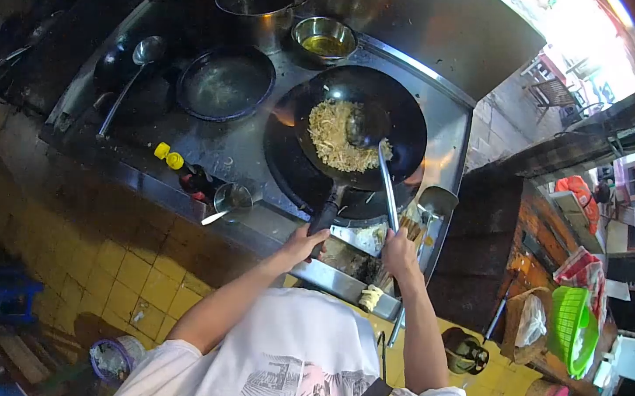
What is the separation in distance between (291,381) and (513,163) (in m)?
1.001

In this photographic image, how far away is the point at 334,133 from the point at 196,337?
0.608 meters

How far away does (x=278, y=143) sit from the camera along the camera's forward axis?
2.443 feet

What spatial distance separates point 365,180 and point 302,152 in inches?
7.16

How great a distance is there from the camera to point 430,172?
0.815 metres

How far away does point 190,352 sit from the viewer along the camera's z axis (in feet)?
0.870

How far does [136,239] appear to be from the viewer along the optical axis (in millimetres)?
1333

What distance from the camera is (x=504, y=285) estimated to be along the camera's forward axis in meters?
0.662

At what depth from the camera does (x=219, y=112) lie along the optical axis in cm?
73.8

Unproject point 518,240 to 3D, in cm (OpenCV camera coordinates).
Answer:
(67.3, 10.5, 69.8)

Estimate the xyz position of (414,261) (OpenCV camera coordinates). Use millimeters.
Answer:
(190, 115, 487)

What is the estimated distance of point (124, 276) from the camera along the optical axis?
1.261 m

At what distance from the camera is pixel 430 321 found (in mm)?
403

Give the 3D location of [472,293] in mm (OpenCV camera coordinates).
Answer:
(540, 294, 760)

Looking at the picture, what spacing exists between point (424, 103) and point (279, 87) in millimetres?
504

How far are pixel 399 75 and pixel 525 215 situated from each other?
0.652m

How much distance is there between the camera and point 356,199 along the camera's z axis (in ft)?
2.263

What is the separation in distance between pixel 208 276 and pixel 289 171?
0.946 metres
